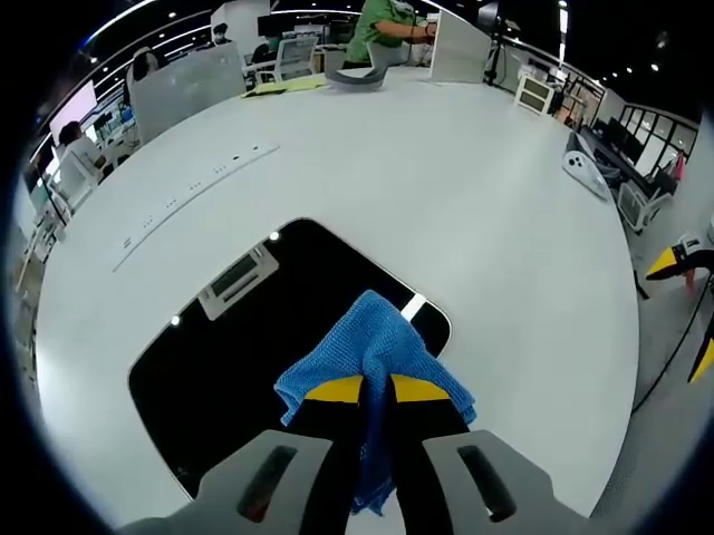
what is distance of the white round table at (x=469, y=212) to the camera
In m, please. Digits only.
0.228

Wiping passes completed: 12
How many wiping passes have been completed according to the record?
12 wiping passes

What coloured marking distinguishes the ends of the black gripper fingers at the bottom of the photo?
Yellow tips

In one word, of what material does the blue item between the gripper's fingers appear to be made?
Fabric

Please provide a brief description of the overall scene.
A gripper holds a blue item over a glossy black panel with rounded corners, which lies on a white table. Behind the table is a workspace with desks, chairs and several people, including one dressed in green. The ceiling is dark with bright lights.

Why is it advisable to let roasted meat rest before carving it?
Resting allows the juices to redistribute, so that the meat remains moist when it is carved.

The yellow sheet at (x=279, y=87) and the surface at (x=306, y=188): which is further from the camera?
yellow sheet at (x=279, y=87)

